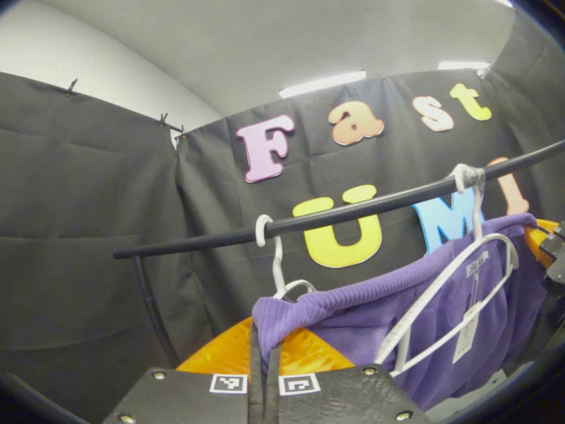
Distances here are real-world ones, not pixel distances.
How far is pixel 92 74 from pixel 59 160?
0.797 m

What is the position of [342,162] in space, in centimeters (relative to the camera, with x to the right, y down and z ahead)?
(25.3, -22.9, 92.6)

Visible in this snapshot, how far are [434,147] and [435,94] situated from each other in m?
0.373

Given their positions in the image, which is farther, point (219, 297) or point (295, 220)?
point (219, 297)

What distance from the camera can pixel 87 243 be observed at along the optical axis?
1.797 ft

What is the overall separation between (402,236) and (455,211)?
258mm

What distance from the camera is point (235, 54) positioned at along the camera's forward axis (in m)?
1.583

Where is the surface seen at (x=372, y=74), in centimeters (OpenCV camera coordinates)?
(112.1, -180.3, 217.7)

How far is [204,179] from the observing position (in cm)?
99.9

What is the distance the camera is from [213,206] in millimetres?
958

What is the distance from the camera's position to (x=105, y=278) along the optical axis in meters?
0.574

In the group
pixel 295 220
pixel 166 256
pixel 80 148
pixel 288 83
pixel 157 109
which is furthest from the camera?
pixel 288 83

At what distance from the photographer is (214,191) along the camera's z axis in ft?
3.229

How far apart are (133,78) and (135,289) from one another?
1.506 metres

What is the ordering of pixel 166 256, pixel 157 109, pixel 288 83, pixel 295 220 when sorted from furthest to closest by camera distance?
pixel 288 83 → pixel 157 109 → pixel 166 256 → pixel 295 220

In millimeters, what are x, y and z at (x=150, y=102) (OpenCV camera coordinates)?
(-902, -858, 1264)

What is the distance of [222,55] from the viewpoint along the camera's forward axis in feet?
5.108

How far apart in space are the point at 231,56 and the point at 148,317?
2.203 m

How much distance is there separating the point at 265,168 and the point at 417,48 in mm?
2509

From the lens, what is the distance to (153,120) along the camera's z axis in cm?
98.8

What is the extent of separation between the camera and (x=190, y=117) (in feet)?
5.757

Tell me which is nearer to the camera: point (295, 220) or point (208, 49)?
point (295, 220)

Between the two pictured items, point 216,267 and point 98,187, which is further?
point 216,267
